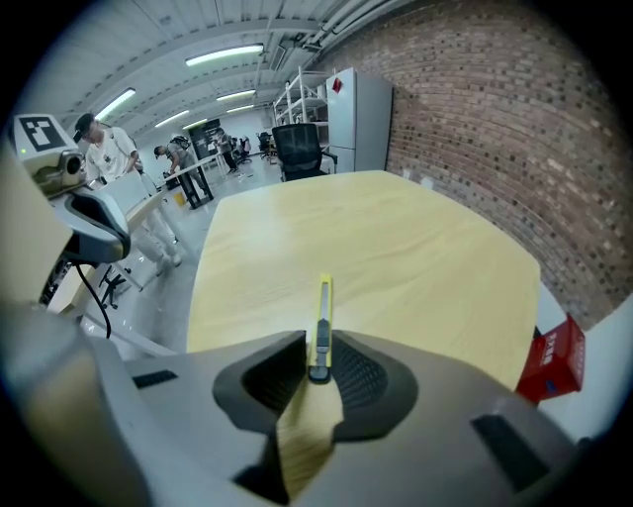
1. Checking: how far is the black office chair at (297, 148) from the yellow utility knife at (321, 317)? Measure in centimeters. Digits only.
168
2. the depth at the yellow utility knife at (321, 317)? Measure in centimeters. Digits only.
12
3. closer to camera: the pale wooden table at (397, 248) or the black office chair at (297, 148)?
pale wooden table
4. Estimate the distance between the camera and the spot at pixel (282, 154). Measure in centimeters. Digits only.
131
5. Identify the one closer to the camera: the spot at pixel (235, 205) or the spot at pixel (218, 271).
spot at pixel (218, 271)
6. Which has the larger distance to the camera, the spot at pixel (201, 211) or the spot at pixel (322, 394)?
spot at pixel (201, 211)
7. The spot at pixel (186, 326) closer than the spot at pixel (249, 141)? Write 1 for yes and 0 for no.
1
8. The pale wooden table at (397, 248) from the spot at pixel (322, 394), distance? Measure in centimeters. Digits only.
18
